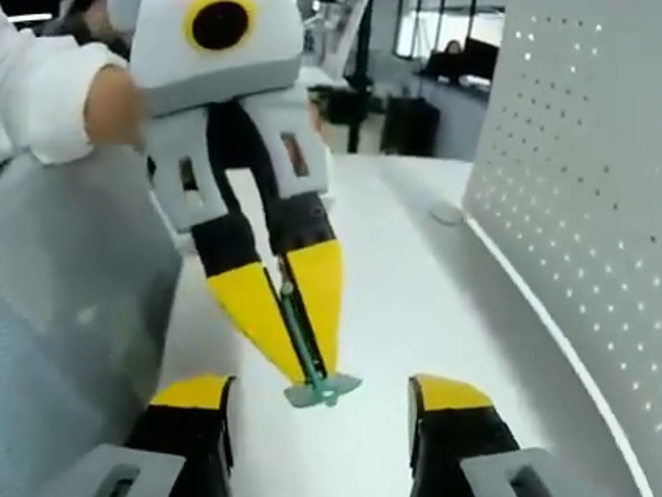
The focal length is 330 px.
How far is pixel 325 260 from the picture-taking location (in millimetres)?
120

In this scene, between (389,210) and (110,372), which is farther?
(389,210)

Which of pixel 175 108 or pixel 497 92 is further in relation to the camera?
pixel 497 92

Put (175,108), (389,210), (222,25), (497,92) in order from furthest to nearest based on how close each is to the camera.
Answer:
(389,210), (497,92), (175,108), (222,25)

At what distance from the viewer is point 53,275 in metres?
0.175

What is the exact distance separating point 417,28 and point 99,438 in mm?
5516

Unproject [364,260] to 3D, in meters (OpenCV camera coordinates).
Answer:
(0.038, 0.013, 0.374)

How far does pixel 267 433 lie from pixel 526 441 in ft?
0.660

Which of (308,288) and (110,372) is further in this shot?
(110,372)

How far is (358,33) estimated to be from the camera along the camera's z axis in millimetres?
797

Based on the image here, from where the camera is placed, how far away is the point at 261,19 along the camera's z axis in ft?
0.338

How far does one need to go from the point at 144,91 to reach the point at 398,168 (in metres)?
0.550

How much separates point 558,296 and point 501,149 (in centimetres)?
20.0

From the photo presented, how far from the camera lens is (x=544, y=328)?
0.300 meters

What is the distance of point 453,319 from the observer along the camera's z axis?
0.310m

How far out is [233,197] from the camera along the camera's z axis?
0.130m

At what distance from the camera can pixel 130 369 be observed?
8.59 inches

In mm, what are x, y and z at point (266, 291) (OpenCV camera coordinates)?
(-22, 15, 112)

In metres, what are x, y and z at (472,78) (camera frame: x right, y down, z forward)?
(1.173, -1.361, 2.275)

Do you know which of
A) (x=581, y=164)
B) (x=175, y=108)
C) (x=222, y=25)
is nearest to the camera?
(x=222, y=25)

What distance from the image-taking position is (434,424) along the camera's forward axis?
7.7 cm

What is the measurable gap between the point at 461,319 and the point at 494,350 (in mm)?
48

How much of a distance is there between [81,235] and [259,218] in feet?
0.781
